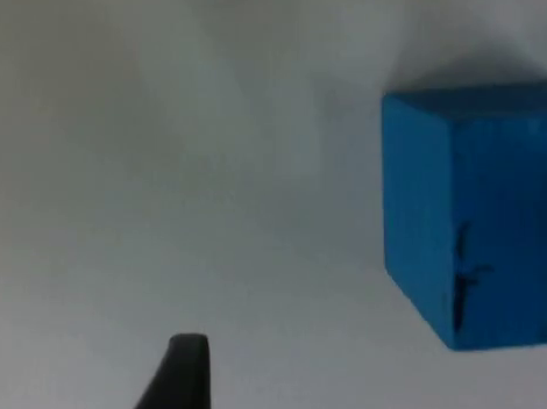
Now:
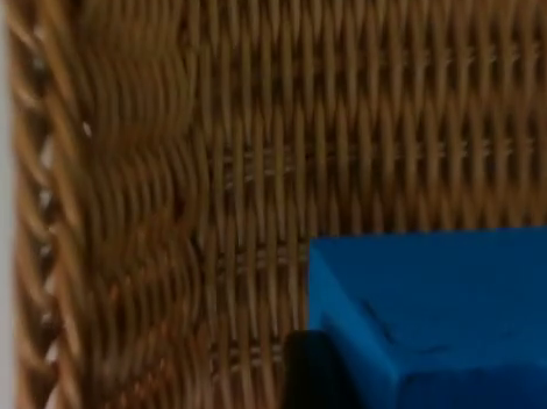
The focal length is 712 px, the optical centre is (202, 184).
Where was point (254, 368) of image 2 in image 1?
on the gripper
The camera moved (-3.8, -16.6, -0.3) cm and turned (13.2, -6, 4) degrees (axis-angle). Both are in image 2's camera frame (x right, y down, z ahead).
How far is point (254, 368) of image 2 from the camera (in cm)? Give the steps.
Same point in image 1: it moves with the camera, so can't triangulate
Depth ≈ 9.9 cm
